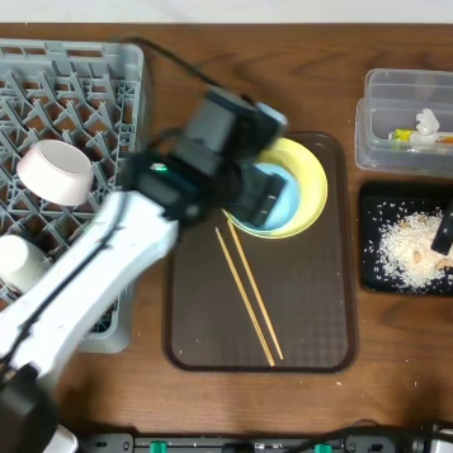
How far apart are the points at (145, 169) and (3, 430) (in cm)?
24.5
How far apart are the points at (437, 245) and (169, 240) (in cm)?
34.7
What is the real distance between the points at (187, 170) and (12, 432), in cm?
26.2
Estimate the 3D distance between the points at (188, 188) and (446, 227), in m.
0.336
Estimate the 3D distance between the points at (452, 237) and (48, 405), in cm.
49.1
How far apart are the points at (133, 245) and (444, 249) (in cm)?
39.1
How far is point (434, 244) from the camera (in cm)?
67.9
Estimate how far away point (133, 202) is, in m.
0.505
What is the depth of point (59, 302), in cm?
44.7
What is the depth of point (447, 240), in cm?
67.7
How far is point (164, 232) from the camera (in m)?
0.498
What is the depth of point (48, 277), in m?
0.459
